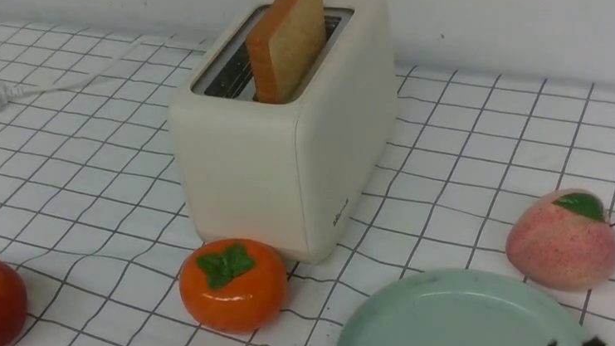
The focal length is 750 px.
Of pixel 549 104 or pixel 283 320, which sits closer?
pixel 283 320

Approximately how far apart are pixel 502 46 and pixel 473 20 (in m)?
0.04

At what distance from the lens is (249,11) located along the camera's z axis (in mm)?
701

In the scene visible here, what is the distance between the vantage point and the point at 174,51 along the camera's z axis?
39.76 inches

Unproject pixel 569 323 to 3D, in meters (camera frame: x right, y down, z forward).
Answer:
(0.194, 0.112, 0.561)

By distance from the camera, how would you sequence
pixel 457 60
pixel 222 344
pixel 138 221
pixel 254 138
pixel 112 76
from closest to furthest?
pixel 254 138
pixel 222 344
pixel 138 221
pixel 457 60
pixel 112 76

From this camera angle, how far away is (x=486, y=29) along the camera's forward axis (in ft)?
2.71

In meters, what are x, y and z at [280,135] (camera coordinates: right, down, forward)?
(-0.020, -0.027, 0.555)

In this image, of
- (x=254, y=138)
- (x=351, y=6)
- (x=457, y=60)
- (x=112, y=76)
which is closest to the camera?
(x=254, y=138)

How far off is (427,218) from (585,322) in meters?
0.17

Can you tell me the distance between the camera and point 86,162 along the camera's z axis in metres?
0.84

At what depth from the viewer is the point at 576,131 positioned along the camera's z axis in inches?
29.55

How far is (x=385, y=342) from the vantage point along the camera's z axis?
587mm

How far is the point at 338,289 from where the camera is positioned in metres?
0.64

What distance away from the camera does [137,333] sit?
63.3cm

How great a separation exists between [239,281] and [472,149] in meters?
0.30

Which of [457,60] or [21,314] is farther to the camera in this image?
[457,60]

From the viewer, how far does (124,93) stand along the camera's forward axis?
37.38 inches

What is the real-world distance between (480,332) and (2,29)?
90.3 centimetres

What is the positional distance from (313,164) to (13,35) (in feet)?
2.44

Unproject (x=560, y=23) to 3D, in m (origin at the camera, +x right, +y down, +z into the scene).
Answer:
(0.253, -0.149, 0.783)

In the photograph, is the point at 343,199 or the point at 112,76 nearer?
the point at 343,199

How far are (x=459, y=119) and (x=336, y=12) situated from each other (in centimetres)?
19.9
